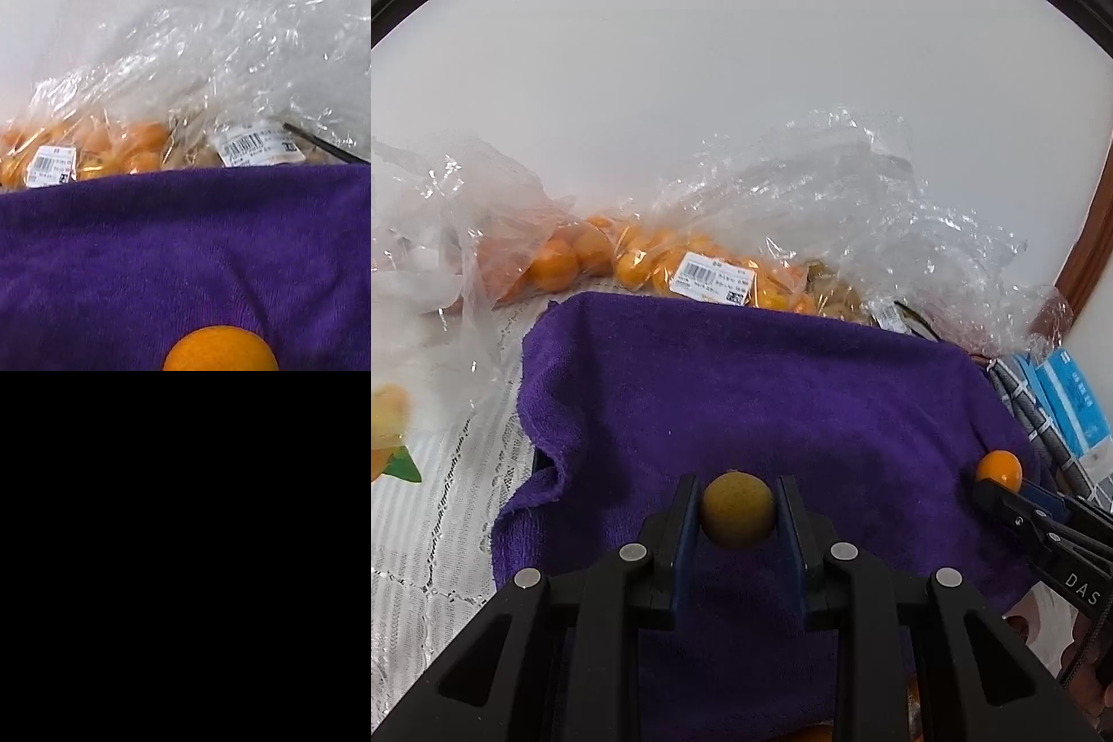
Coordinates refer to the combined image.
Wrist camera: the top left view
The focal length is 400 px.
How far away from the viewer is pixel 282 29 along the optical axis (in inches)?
11.46

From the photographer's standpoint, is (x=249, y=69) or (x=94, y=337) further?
(x=249, y=69)

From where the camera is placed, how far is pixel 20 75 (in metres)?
0.386

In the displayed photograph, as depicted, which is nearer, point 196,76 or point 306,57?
point 306,57

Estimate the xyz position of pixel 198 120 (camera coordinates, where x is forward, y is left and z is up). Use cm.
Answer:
(28.6, -0.9, 4.8)

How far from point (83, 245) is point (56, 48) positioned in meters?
0.229

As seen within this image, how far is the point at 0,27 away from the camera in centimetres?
36.6

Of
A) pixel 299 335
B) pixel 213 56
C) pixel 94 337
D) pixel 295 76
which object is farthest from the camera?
pixel 213 56

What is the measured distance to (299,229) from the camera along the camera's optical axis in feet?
0.671

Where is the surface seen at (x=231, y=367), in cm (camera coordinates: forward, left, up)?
(9.7, -1.2, -4.8)

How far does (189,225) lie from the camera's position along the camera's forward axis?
0.228m

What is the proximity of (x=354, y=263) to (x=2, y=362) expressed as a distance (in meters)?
0.182

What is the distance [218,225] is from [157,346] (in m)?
0.083

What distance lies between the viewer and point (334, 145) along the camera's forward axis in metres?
0.237

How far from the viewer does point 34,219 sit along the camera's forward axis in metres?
0.249

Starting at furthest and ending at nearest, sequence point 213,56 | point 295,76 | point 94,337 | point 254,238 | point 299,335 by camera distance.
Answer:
point 213,56, point 295,76, point 254,238, point 94,337, point 299,335

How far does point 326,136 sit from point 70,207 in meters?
0.168

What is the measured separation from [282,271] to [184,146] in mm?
121

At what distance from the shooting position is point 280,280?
18.2cm

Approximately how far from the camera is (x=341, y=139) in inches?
9.28

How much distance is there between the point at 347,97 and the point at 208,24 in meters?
0.128

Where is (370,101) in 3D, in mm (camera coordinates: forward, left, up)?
(258, -128, 66)

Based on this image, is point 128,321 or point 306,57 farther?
point 306,57
